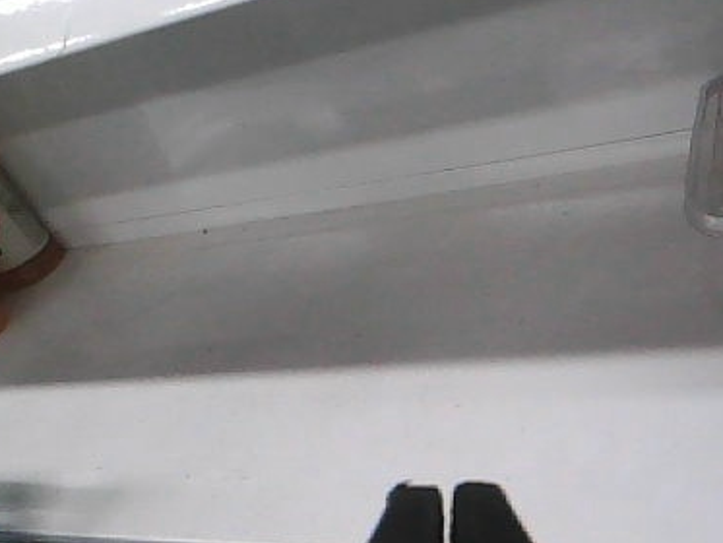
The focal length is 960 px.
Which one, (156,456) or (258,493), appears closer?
(258,493)

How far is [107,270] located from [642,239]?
0.542m

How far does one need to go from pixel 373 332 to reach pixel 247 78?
0.853 ft

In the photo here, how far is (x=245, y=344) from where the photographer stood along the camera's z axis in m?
0.699

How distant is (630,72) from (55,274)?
0.616 m

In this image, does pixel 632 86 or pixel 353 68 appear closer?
pixel 632 86

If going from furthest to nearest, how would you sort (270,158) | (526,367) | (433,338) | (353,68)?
(270,158), (353,68), (433,338), (526,367)

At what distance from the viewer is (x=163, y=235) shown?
37.46 inches

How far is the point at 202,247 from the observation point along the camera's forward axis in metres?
0.884

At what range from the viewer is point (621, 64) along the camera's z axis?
0.627 m

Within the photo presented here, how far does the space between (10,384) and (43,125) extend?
10.12 inches

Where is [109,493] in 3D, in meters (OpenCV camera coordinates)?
(-0.157, 0.140, 0.614)

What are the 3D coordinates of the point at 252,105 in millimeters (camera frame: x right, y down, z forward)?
(-87, -134, 797)

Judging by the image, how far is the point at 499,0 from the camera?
639mm

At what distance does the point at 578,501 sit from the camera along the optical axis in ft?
1.424

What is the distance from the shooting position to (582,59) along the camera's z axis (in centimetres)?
63.8

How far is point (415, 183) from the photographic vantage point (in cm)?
76.6

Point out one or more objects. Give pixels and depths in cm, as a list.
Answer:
- shelf (406, 365): 58.9 cm
